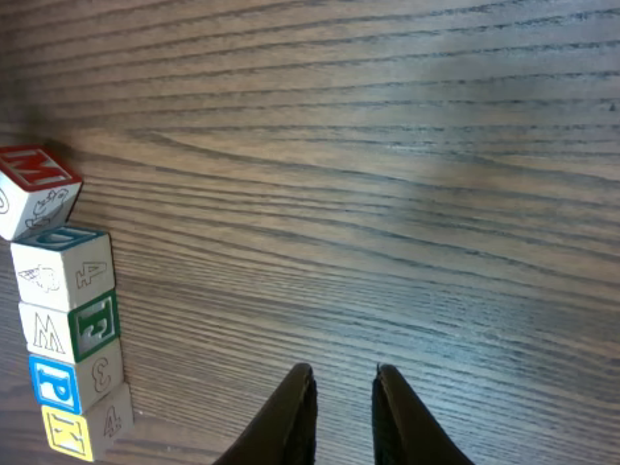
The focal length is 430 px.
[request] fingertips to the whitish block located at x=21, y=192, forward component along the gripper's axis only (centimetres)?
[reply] 10 cm or so.
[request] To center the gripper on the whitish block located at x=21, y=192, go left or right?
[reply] Easy: left.
